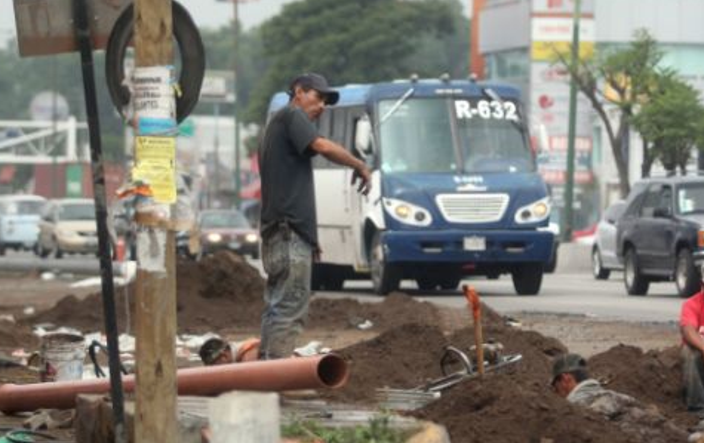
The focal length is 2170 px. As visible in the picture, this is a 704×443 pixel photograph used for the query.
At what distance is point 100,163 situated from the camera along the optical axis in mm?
9952

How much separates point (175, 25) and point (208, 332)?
12.9 m

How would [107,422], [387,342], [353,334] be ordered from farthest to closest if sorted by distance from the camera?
[353,334], [387,342], [107,422]

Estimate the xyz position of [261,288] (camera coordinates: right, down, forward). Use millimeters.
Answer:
(-1124, 829, 27024)

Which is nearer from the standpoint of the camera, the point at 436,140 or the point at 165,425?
the point at 165,425

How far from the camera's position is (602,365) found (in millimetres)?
14952

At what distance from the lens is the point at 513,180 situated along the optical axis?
30.1 metres

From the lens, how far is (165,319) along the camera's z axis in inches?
373

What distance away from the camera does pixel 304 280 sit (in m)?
13.0

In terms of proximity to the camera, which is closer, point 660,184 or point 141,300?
point 141,300

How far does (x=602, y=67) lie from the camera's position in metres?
66.6

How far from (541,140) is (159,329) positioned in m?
21.2

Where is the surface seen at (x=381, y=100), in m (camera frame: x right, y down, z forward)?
(0.42, -1.72, 30.79)

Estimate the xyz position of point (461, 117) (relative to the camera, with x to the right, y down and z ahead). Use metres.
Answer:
(1.54, -1.46, 30.48)

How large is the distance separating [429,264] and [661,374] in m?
15.9

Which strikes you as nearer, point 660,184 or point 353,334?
point 353,334

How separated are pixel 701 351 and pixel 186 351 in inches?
297

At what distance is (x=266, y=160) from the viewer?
43.2ft

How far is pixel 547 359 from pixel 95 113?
7.02 metres

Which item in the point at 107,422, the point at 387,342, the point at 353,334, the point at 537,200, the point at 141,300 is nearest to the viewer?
the point at 141,300

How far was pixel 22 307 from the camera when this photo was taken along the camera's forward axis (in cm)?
3006

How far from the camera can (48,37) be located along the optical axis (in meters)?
9.99

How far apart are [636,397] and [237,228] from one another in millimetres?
40338
